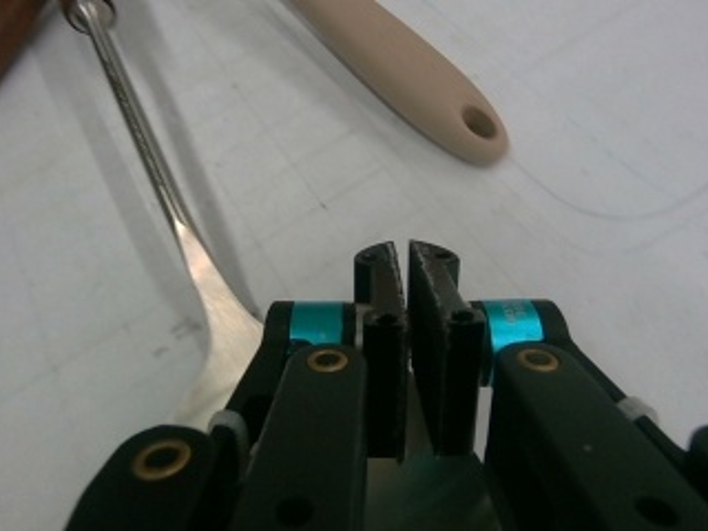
- the spot at (220, 308) depth (centimetres): 14.2
- sensor-to-spot at (40, 328) distance (centimetres): 14.8
- the spot at (40, 328) → the spot at (403, 32) length (centimetres): 14.8
- viewer distance to the spot at (319, 193) (centimetres): 15.5
- est. distance the spot at (18, 122) to the spot at (7, 259) (centimetres): 6.4
- the spot at (7, 259) z-depth (centimetres): 16.1
- closer one (the spot at (18, 122), the spot at (691, 85)): spot at (691, 85)
